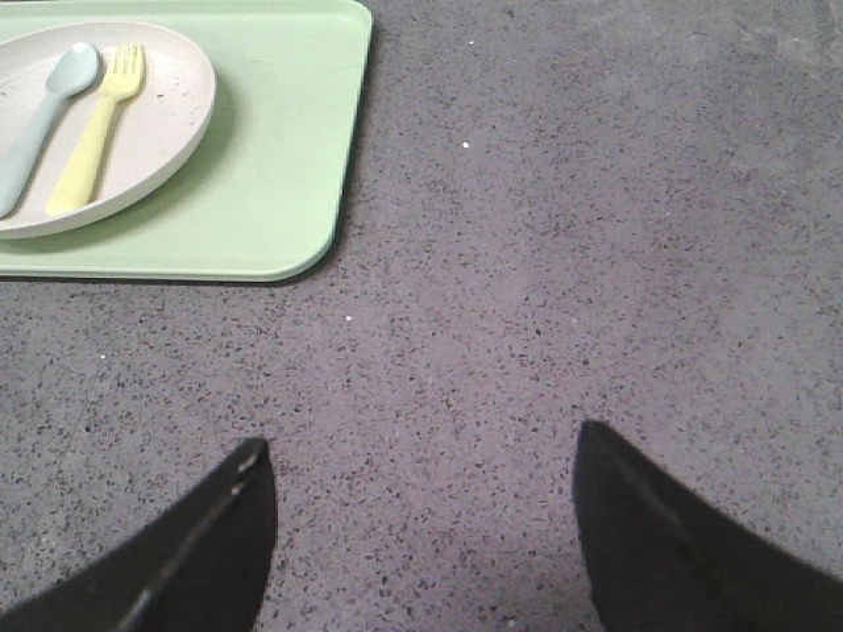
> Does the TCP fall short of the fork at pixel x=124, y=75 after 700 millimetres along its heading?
No
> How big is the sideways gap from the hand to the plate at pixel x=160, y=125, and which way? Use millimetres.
left 172
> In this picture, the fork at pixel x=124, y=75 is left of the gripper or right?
left
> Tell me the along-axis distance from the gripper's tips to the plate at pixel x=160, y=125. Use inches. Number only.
13.3
